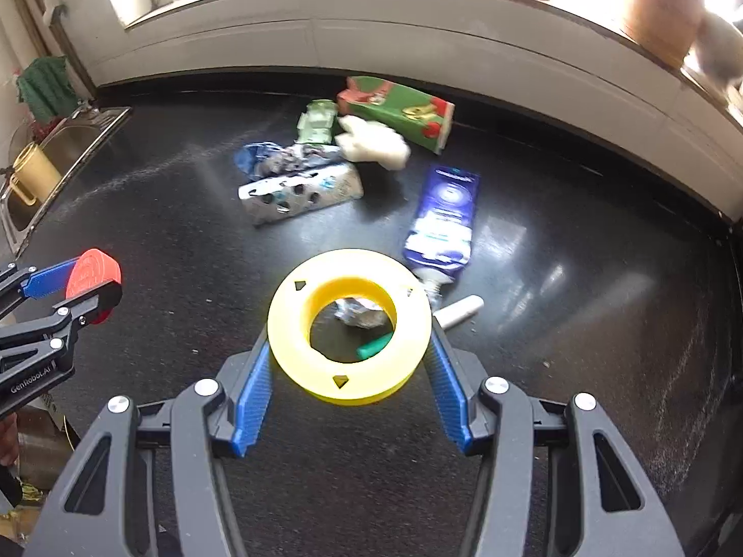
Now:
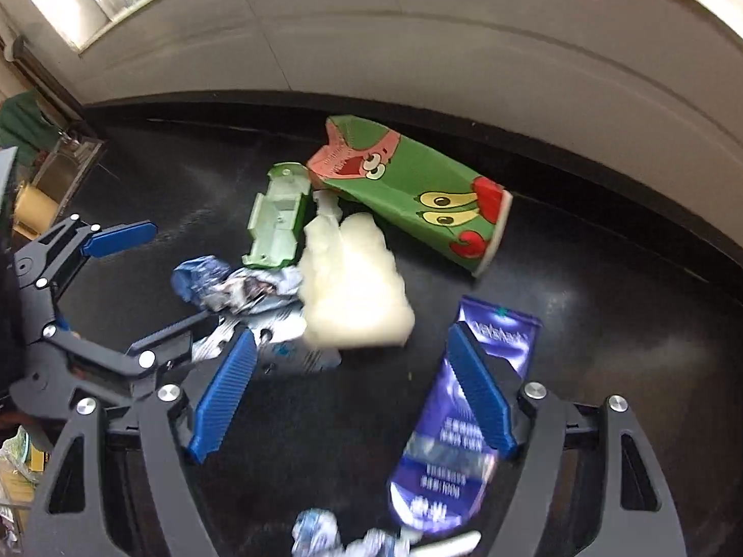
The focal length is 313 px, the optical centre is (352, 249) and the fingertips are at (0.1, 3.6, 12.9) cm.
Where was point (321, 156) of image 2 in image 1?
[345, 93]
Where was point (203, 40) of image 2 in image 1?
[260, 27]
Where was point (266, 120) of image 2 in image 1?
[294, 87]
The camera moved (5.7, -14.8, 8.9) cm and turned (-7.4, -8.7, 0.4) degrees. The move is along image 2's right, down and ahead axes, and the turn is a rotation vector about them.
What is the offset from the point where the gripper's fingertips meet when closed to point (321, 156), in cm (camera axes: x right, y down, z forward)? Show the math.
Match in image 1: (345, 93)
Lens distortion: too large to triangulate
Depth by eye: about 19.5 cm
Right of the camera: about -2.0 cm
Down from the camera: about -6.1 cm
Offset = (right, down, depth) - fingertips = (-2.0, -6.1, 19.5) - (0.1, 3.6, 12.9) = (-2.1, -9.7, 6.6) cm
Between the fingers? no
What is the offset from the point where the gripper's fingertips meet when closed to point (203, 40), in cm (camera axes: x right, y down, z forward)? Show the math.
Match in image 1: (260, 27)
Lens distortion: too large to triangulate
Depth by eye: about 20.3 cm
Right of the camera: about -12.9 cm
Down from the camera: about -18.2 cm
Offset = (right, down, depth) - fingertips = (-12.9, -18.2, 20.3) - (0.1, 3.6, 12.9) = (-13.0, -21.8, 7.4) cm
Between the fingers? no
